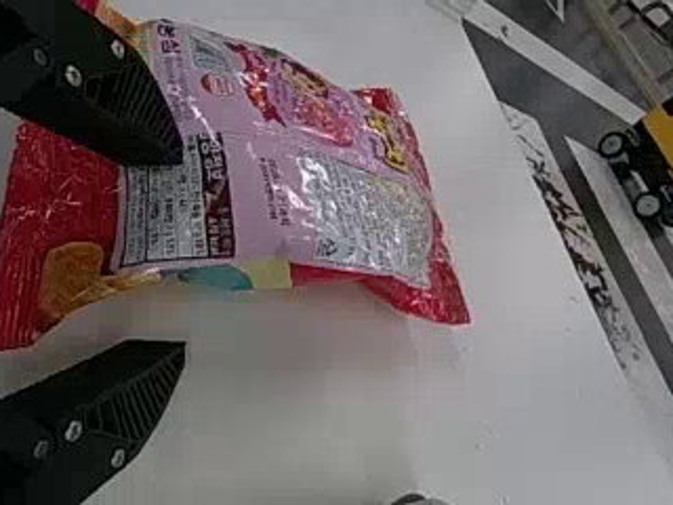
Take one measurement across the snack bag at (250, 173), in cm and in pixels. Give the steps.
True size ≈ 21.2 cm
Edge pixels: (9, 188), (422, 163)
Size in the image = √((422 − 9)² + (188 − 163)²) = 414 px
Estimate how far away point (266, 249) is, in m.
0.175
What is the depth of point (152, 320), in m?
0.197
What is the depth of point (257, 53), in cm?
23.4
